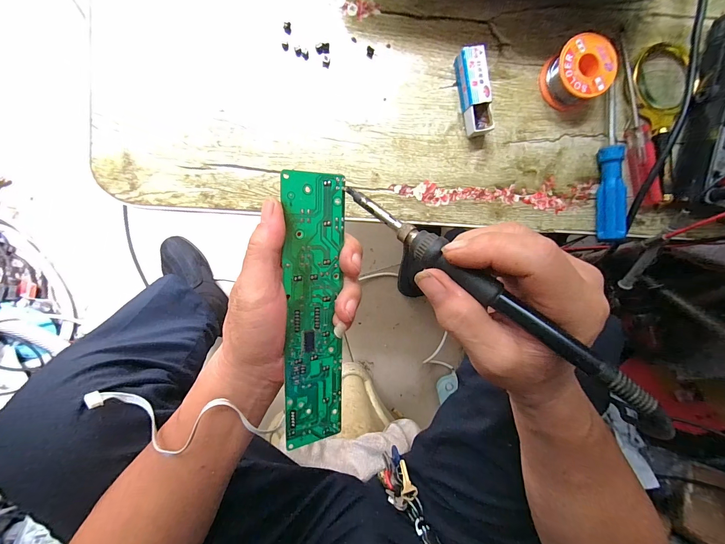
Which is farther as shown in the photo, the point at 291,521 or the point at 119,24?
the point at 291,521

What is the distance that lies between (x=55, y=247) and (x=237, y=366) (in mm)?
817

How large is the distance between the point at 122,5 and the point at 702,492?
113.8 centimetres

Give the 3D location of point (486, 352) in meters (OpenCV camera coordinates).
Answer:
(0.070, 0.046, 0.174)

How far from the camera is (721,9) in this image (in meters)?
0.31

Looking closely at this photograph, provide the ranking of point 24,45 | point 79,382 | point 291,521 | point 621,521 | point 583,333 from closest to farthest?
point 583,333, point 621,521, point 79,382, point 291,521, point 24,45

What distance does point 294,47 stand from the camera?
0.906 ft

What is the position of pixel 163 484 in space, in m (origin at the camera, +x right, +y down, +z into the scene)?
(-0.145, 0.155, 0.223)

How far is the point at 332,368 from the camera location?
0.24m

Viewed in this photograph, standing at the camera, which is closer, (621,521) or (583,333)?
(583,333)

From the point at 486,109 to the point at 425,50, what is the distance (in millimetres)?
81

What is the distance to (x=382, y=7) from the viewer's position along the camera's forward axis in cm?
28.3

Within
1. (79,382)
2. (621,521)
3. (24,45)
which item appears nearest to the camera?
(621,521)

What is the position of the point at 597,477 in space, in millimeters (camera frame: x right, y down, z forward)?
(179, 157, 234)

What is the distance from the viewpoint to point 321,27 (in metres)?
0.28

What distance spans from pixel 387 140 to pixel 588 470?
12.40 inches

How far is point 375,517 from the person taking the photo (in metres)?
0.39

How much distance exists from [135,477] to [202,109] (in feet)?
0.99

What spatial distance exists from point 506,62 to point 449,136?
91 millimetres

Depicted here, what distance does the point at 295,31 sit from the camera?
27.5cm

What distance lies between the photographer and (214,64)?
0.28m

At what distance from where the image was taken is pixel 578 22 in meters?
0.30

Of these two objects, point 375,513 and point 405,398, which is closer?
point 375,513
